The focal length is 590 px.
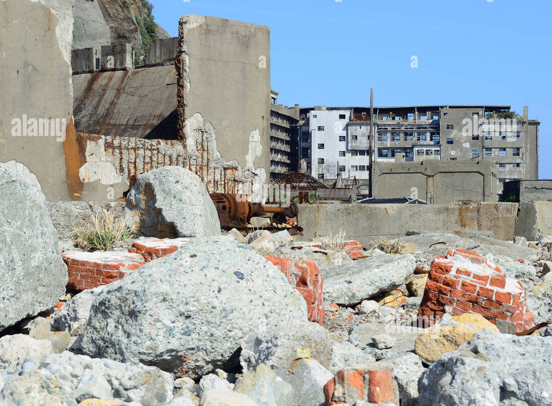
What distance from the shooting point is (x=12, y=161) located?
8644mm

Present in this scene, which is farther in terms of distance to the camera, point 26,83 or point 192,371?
point 26,83

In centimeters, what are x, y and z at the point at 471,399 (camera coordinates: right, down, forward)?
(86, 86, 256)

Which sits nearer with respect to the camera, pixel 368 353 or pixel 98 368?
pixel 98 368

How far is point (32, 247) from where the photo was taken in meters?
4.65

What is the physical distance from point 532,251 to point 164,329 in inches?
315

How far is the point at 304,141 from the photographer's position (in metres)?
79.5

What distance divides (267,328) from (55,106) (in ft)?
23.1

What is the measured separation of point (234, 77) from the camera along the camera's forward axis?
1206 centimetres

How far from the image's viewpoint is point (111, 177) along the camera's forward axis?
9.84 metres

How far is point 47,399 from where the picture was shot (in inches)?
99.1

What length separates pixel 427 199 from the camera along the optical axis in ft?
53.4

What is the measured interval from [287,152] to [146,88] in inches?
2622

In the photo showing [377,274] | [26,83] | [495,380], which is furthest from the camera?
[26,83]

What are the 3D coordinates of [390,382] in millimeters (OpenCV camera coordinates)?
(560, 877, 2850)

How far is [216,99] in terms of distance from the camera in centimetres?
1177

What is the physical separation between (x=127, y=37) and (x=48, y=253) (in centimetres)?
3434

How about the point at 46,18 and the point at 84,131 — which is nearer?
the point at 46,18

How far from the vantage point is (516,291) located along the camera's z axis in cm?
465

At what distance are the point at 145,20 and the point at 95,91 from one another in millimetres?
31027

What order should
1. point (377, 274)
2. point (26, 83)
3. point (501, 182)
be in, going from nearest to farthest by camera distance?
point (377, 274), point (26, 83), point (501, 182)

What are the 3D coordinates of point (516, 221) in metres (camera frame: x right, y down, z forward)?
(4.62, 0.36, 11.37)

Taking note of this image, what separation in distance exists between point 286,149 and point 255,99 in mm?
66661
